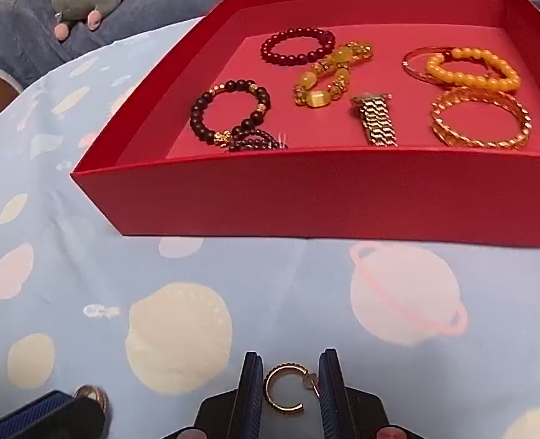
Which is nearer to us in this shot, the spot at pixel (329, 184) or the spot at pixel (488, 56)?
(A) the spot at pixel (329, 184)
(B) the spot at pixel (488, 56)
A
Between the spot at pixel (261, 257) and the spot at pixel (9, 160), how much farther out is the latter?
(A) 0.348 meters
(B) 1.272 meters
(C) 0.182 meters
(D) 0.665 meters
C
Compared with the spot at pixel (330, 321), is the spot at pixel (466, 346) closer to the camera?
(A) No
(B) Yes
B
distance camera the spot at pixel (260, 273)
(A) 0.160 meters
(B) 0.340 meters
A
